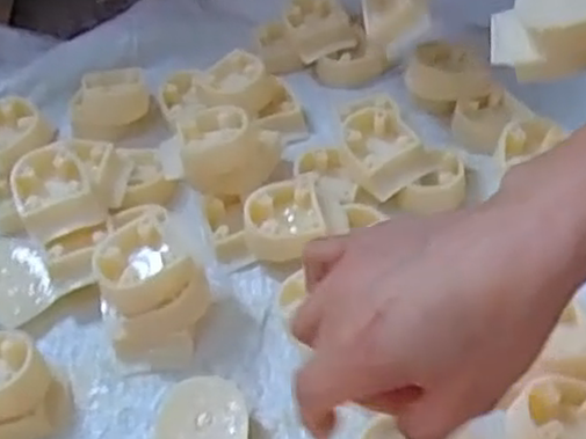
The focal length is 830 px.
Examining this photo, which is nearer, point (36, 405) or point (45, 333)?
point (36, 405)

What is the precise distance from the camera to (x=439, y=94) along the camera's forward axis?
0.59m

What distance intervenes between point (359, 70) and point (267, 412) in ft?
1.00

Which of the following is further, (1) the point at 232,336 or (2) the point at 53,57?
(2) the point at 53,57

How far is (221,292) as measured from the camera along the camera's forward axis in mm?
523

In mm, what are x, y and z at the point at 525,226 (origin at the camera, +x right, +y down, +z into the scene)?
(80, 2, 287)

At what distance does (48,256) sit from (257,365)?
146mm

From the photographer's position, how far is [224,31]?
71.9 centimetres

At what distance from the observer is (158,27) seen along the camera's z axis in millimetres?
719

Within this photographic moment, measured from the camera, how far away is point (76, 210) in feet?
1.73

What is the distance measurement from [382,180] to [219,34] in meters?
0.25

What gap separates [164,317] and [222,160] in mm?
110

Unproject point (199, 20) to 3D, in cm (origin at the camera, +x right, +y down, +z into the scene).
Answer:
(-8.2, -17.3, 72.2)

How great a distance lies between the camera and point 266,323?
19.64 inches

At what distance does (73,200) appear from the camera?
1.715 feet

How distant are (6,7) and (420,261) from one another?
66.2 centimetres

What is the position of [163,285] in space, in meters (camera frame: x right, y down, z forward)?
(-0.073, 0.037, 0.472)

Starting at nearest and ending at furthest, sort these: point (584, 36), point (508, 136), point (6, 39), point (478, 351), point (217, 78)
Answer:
point (478, 351)
point (584, 36)
point (508, 136)
point (217, 78)
point (6, 39)

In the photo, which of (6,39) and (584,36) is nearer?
(584,36)

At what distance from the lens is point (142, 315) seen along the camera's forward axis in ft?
1.57

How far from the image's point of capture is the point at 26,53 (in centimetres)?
70.9

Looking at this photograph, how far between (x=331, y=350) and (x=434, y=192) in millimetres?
268

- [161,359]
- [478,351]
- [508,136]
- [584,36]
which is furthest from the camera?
[508,136]
